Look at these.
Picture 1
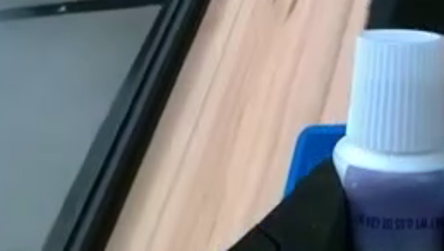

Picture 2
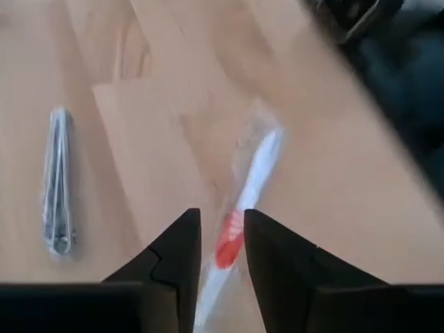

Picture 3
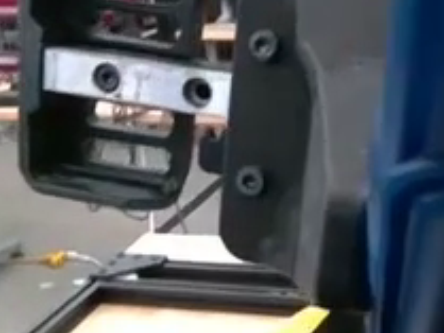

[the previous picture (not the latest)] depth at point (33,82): 18.0 cm
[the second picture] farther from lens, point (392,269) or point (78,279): point (392,269)
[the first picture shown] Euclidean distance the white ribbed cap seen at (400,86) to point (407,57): 0.5 cm
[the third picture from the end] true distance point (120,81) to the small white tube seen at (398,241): 189.7 cm
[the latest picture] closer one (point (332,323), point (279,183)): point (332,323)
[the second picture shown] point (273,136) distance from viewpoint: 20.4 cm
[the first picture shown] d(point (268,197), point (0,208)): 169.4 cm
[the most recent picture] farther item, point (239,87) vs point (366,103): point (239,87)
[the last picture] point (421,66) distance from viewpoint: 4.8 cm
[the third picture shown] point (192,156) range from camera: 16.9 cm
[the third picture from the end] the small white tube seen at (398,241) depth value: 8.5 cm
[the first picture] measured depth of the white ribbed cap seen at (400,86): 8.2 cm
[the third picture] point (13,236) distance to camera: 332.2 cm
